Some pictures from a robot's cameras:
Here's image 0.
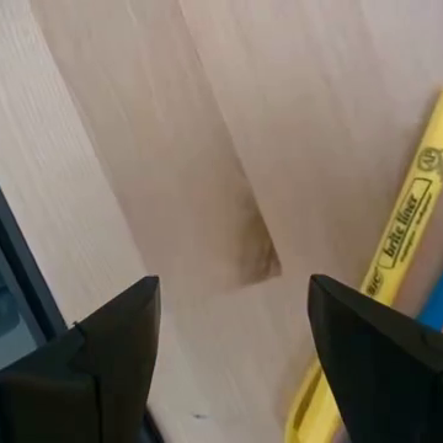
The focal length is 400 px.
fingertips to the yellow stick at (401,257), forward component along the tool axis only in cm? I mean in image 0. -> 0.9cm
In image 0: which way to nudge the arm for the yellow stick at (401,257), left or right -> right
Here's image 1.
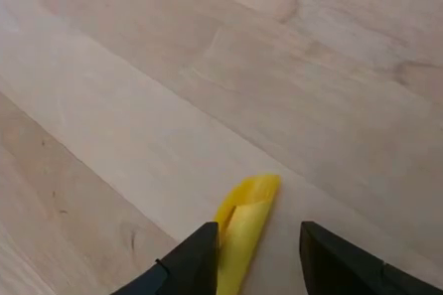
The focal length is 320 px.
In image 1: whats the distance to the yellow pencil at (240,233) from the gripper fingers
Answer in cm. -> 0.6cm
